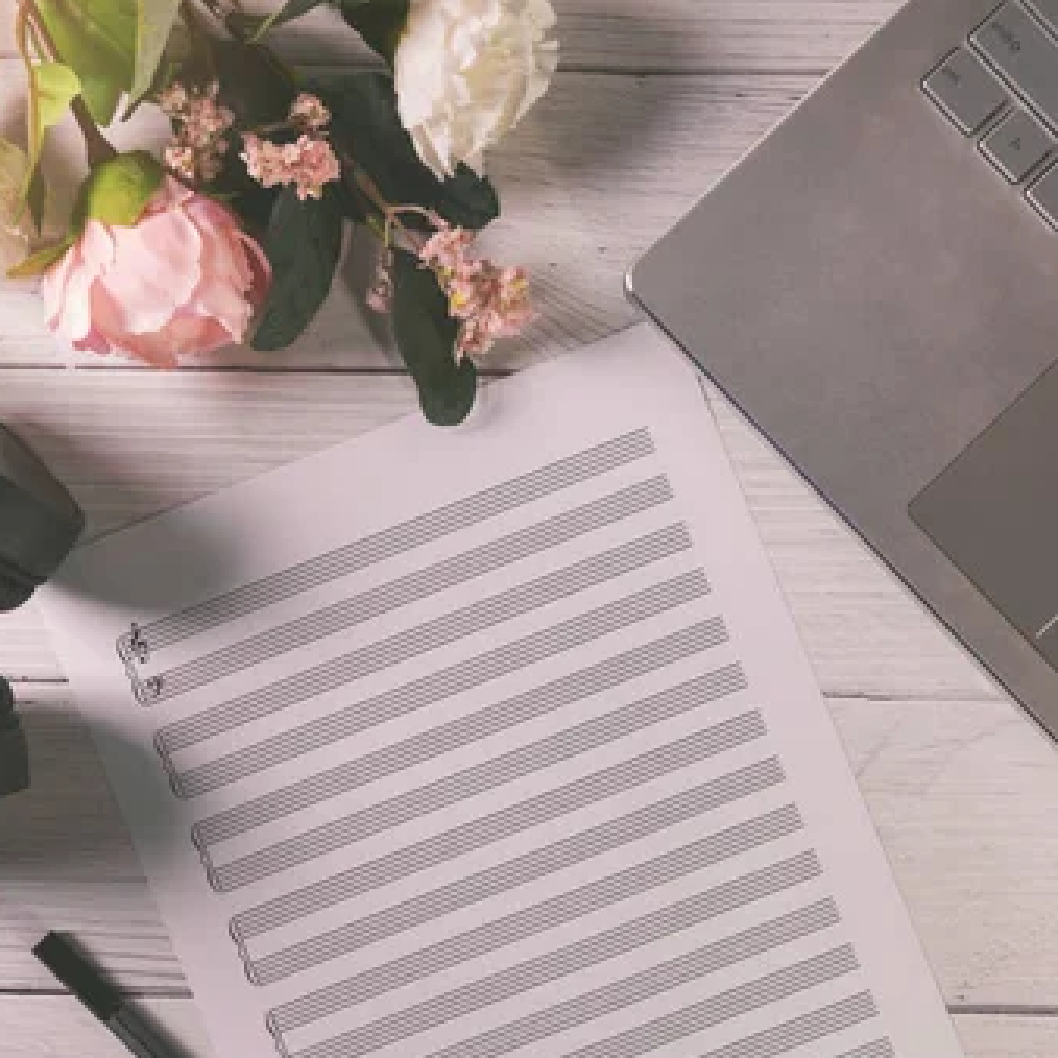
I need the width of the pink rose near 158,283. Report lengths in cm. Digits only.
6.1
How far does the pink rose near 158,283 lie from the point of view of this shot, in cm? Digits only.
66.0
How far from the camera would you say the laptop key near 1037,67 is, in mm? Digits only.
644
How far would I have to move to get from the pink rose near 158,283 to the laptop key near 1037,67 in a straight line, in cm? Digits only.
24.3
